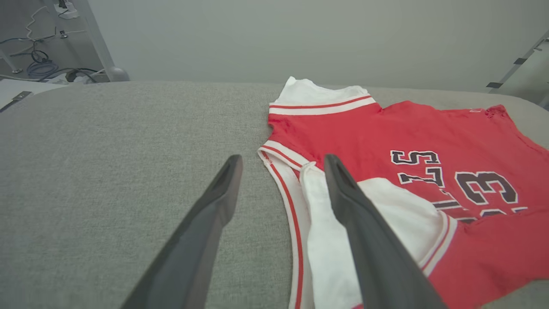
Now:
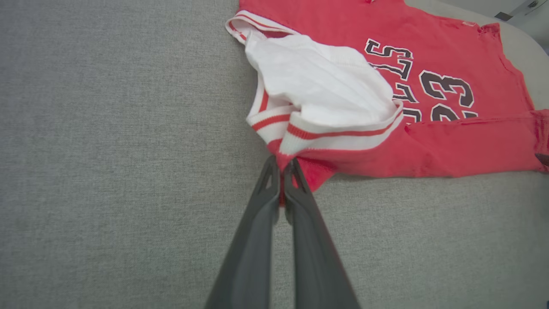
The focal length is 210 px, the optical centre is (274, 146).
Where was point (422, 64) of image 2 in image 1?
[451, 165]
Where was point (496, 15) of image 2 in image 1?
[487, 85]
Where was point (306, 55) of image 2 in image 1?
hidden
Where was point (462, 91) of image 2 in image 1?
[500, 187]
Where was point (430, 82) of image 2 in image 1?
[468, 183]
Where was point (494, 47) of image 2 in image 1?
[509, 127]
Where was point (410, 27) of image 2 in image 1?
[425, 128]
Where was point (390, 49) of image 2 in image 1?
[416, 155]
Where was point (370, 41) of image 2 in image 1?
[394, 152]
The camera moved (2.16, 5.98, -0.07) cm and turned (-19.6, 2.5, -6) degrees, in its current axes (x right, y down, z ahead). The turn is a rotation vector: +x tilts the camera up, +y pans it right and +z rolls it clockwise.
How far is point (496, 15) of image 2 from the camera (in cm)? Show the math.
Match in image 1: (487, 85)
Lens distortion: too large to triangulate
Depth ~ 61.4 cm
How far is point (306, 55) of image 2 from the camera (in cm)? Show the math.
Match in image 1: hidden, so can't triangulate
Depth ~ 15.3 cm
